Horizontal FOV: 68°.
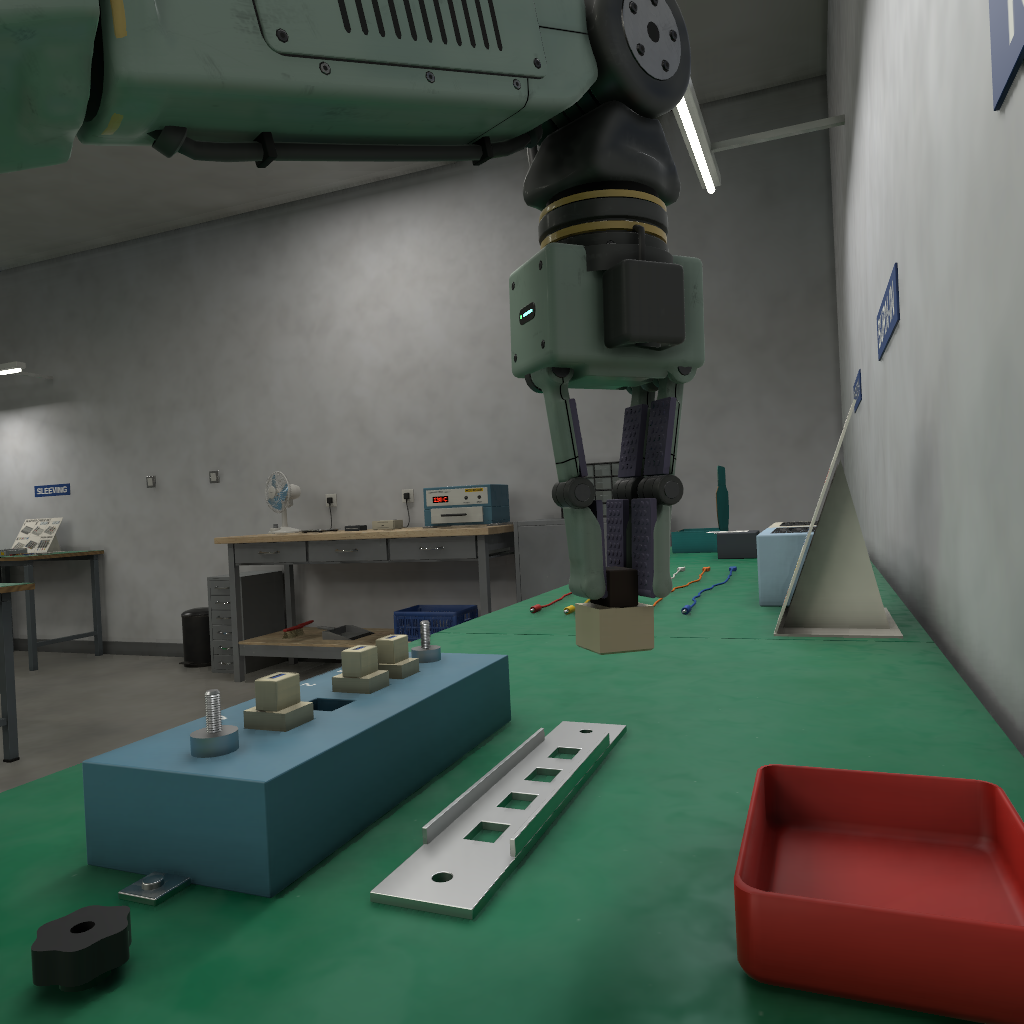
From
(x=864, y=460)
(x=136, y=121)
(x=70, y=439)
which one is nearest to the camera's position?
(x=136, y=121)

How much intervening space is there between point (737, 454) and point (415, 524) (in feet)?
6.565

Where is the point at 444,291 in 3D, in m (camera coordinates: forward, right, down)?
(4.696, -0.417, -1.362)

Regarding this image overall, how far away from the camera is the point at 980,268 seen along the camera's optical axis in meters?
0.618

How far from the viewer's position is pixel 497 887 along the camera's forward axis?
1.155 ft

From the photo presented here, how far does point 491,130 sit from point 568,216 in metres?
0.050

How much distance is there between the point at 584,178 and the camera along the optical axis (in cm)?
34.8

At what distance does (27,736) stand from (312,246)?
3323mm

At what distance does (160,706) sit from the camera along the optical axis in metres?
4.078

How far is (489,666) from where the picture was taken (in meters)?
0.595

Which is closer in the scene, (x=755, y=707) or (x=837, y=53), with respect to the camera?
(x=755, y=707)

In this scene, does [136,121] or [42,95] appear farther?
[136,121]

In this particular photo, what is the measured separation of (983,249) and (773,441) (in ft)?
11.625

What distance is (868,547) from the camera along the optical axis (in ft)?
7.290

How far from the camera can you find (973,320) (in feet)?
2.145

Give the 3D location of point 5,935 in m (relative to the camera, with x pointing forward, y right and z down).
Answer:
(0.334, -0.222, 0.186)

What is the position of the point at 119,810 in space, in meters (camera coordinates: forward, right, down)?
(0.389, -0.201, 0.153)

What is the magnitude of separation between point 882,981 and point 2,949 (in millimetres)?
349

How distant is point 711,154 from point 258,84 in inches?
106.86

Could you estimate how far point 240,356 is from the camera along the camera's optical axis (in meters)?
5.297

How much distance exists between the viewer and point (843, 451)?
3.875 m

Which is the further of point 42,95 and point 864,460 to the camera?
point 864,460

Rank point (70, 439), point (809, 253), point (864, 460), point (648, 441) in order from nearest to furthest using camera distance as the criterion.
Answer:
point (648, 441) → point (864, 460) → point (809, 253) → point (70, 439)
